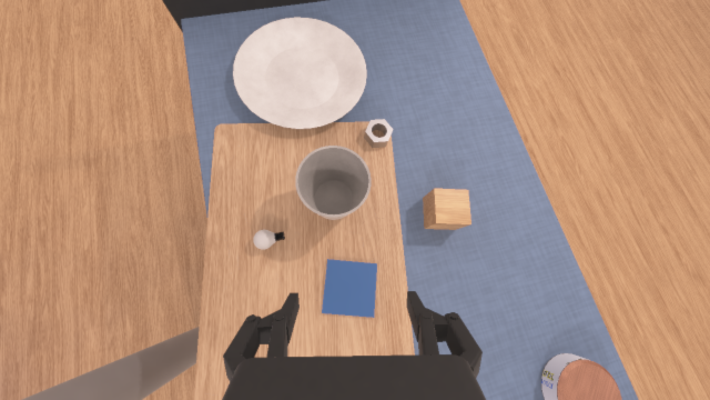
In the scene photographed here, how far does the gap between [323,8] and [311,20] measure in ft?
0.209

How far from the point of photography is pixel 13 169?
0.976 metres

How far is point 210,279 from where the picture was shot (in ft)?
1.181

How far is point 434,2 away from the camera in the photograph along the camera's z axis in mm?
523

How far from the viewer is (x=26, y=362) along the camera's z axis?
2.721 ft

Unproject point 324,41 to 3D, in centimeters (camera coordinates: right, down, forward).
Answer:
(-5.3, -27.5, 46.3)

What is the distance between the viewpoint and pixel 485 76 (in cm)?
48.7

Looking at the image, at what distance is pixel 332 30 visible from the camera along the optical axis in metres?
0.460

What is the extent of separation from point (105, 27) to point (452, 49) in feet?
4.941

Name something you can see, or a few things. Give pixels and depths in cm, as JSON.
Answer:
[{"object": "can", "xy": [577, 380], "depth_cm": 33.3}, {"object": "tile", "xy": [350, 288], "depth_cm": 36.7}, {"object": "plate", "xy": [300, 72], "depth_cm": 45.0}, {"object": "cup", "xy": [333, 181], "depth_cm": 40.5}, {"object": "nut", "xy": [377, 127], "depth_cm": 42.9}, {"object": "block", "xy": [446, 209], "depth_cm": 36.3}]

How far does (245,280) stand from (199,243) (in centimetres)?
72.8

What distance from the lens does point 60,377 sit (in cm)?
82.7

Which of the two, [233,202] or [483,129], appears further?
[483,129]

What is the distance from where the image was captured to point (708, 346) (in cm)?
100.9

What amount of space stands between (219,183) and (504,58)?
1.446m

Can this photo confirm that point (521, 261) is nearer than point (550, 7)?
Yes

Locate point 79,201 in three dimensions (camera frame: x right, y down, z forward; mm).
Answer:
(-1000, 6, 965)

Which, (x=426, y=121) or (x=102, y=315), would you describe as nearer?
(x=426, y=121)
